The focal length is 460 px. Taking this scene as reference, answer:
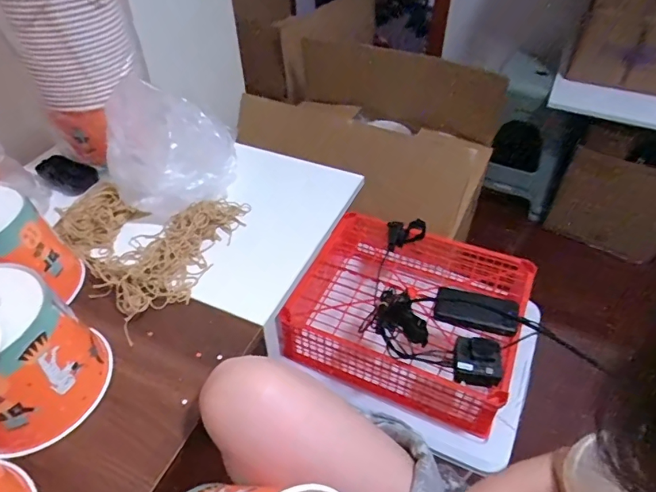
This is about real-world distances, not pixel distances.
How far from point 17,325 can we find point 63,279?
15.1 cm

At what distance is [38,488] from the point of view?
0.448 meters

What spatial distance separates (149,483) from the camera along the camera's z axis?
0.453 meters

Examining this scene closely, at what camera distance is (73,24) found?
620 millimetres

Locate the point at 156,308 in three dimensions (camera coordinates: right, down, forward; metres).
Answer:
(-0.223, 0.081, 0.596)

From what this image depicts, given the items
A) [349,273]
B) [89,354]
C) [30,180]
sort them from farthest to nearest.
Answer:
[349,273] → [30,180] → [89,354]

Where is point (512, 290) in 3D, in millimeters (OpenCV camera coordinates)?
(446, 108, 1108)

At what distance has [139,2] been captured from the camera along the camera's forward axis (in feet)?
4.427

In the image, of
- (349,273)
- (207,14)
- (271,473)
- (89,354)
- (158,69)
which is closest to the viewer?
(271,473)

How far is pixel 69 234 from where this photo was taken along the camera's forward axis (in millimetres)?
665

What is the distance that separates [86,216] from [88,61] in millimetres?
223

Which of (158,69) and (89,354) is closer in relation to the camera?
(89,354)

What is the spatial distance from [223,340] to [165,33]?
1.154m

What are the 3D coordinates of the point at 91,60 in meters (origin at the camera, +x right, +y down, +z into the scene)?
(-0.339, -0.266, 0.655)

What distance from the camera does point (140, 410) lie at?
50.7 centimetres

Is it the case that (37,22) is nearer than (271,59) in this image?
Yes

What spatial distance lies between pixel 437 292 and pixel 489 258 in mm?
178

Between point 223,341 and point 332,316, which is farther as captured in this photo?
point 332,316

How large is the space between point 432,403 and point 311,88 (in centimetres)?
108.1

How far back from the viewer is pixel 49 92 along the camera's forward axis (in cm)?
68.4

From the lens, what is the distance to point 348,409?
1.581 feet

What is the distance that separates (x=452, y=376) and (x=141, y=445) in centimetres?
56.1

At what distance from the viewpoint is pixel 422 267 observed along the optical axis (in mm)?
1161
